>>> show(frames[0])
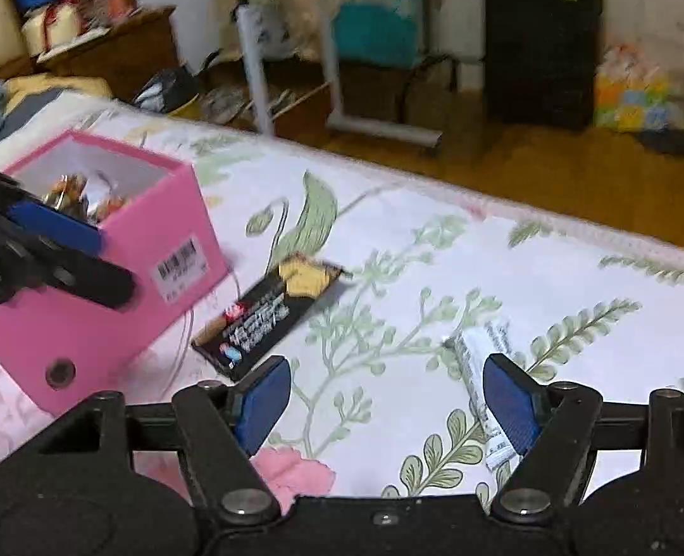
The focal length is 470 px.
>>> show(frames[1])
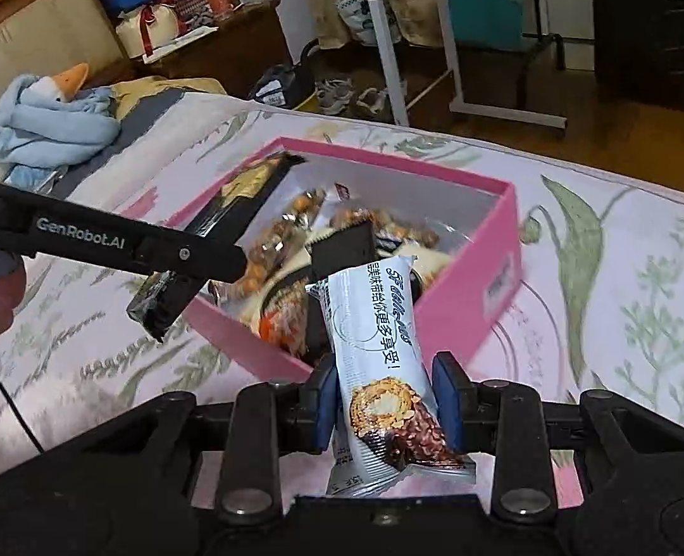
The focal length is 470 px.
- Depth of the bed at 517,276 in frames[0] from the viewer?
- about 13.7in
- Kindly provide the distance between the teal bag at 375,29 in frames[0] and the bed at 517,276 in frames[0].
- about 52.1in
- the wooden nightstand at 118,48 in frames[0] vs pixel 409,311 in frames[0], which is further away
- the wooden nightstand at 118,48 in frames[0]
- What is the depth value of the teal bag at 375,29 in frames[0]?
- about 54.8in
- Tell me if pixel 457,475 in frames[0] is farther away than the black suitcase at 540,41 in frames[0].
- no
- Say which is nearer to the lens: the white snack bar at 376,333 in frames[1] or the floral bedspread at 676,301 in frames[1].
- the white snack bar
